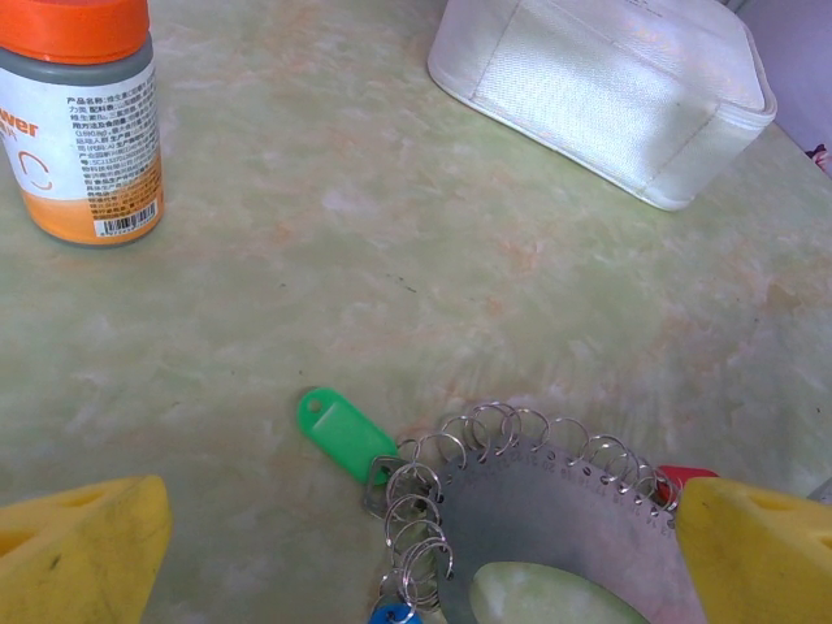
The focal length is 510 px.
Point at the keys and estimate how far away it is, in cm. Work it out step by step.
Pixel: (345, 432)
Edges: (302, 396), (373, 459)
Apparent size = √((373 - 302)² + (459 - 396)²) = 95 px
Physical size ≈ 4.0 cm
Distance = focal length × physical size / apparent size = 510 × 4.0 / 95 = 21.5 cm
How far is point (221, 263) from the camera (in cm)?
24.2
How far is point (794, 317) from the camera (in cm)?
39.5
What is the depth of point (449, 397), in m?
0.245
